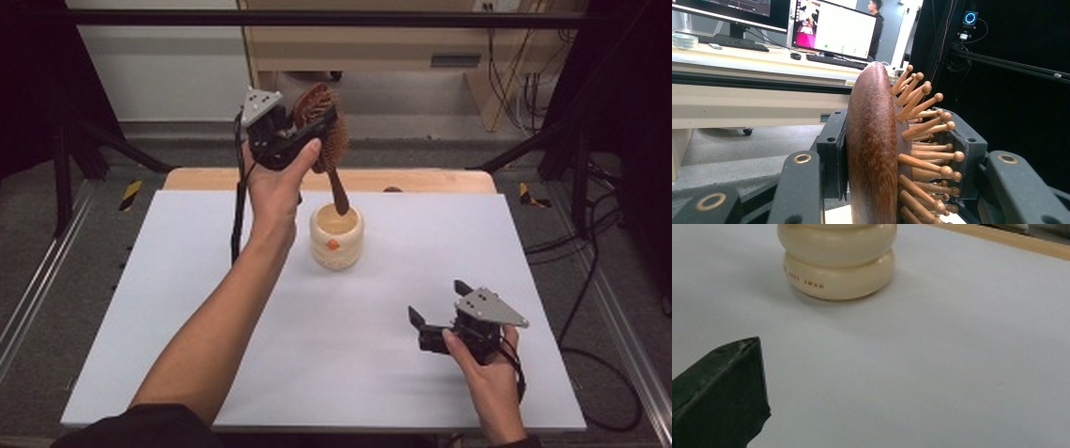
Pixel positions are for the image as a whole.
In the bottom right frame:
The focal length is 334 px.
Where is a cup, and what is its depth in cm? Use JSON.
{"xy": [836, 227], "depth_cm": 25.0}
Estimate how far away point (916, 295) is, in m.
0.31
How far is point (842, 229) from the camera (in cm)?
25.4
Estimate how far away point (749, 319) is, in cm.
27.0
